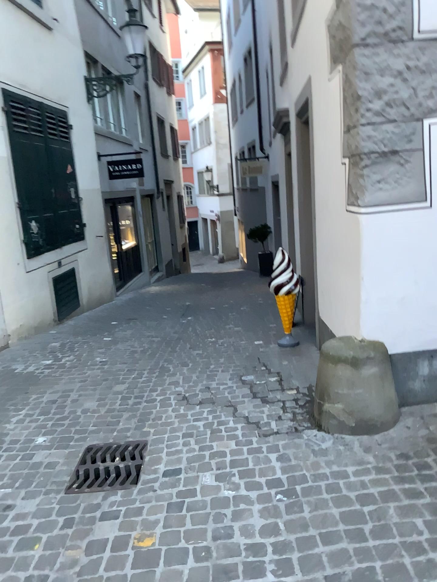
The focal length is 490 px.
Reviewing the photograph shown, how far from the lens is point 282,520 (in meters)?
1.97

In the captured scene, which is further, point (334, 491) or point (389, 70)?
point (389, 70)

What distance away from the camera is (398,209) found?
2.63m

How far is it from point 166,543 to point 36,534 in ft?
1.98

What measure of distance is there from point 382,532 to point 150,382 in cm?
230

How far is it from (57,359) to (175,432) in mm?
2144

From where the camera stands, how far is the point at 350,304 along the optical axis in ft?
9.24

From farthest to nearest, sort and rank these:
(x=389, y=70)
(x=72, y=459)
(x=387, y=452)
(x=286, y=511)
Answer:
(x=72, y=459) > (x=389, y=70) > (x=387, y=452) > (x=286, y=511)

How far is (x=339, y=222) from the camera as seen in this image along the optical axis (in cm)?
316

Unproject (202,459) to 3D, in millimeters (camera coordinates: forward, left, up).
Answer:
(2559, 79, -921)

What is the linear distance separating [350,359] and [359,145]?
3.75ft

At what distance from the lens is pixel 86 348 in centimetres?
495

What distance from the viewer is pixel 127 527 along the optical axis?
2.08 metres

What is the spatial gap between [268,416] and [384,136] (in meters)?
1.73

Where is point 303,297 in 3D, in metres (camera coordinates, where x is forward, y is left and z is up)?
(4.80, -0.84, -0.13)

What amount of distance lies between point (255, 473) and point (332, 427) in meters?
0.56

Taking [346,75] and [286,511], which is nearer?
[286,511]

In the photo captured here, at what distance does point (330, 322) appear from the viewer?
3.72 m

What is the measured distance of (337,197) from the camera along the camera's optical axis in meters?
3.21

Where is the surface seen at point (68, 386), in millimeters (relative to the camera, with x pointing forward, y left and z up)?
(3871, 1190, -813)

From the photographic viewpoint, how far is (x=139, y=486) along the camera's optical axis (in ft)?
7.83

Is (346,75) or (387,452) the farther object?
(346,75)

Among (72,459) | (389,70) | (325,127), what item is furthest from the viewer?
(325,127)
